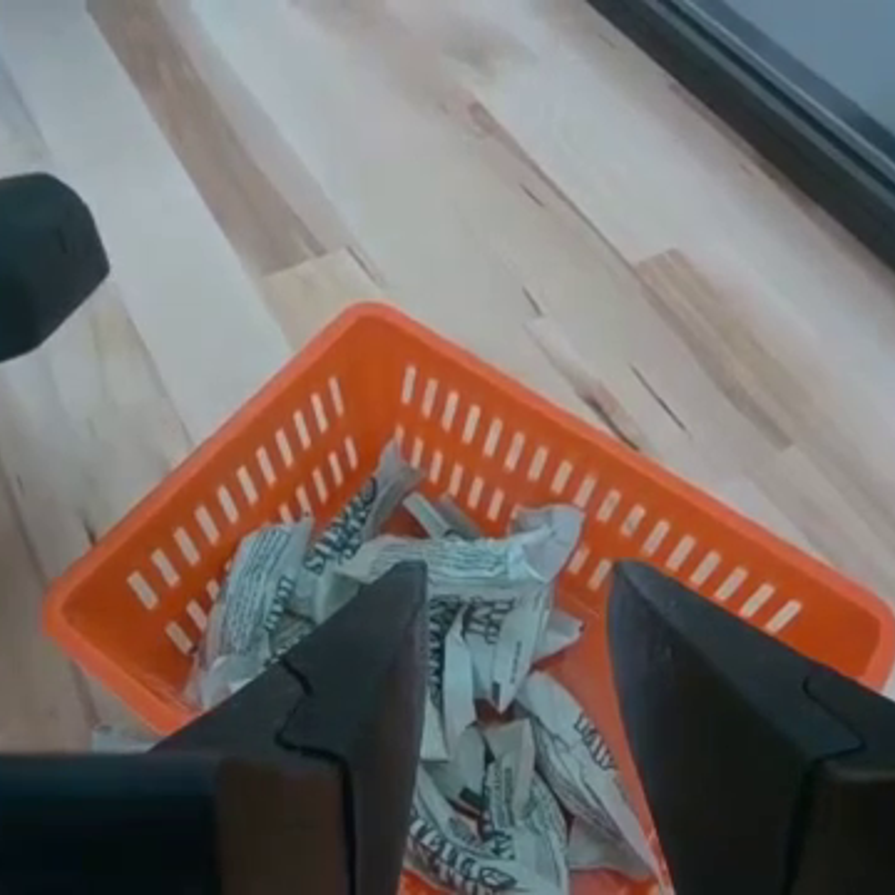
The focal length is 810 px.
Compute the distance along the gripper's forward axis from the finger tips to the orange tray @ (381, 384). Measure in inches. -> 4.8 in
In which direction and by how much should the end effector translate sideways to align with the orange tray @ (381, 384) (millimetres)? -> 28 mm left
